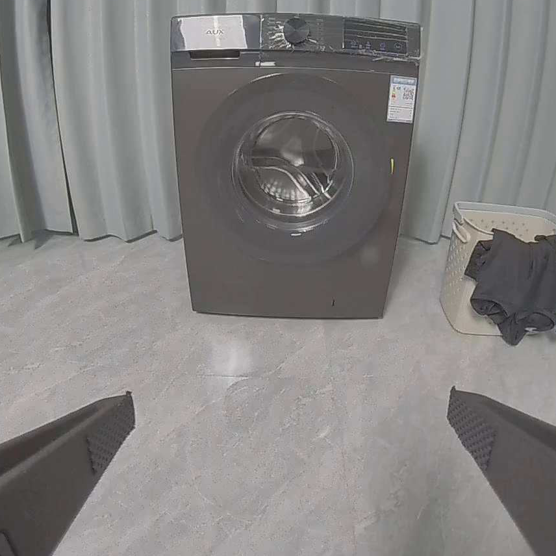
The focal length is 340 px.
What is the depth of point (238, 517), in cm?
48.5
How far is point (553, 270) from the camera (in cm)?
75.7
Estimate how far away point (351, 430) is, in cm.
66.1
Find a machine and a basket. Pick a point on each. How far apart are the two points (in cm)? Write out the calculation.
Machine: pixel (291, 110), depth: about 76.8 cm
Basket: pixel (460, 290), depth: about 91.6 cm
Difference in the image plane: about 67.6 cm
Depth difference = 91.6 - 76.8 = 14.8 cm
Total distance = sqrt(difference in the image plane^2 + depth difference^2) = sqrt(67.6^2 + 14.8^2) = 69.2 cm
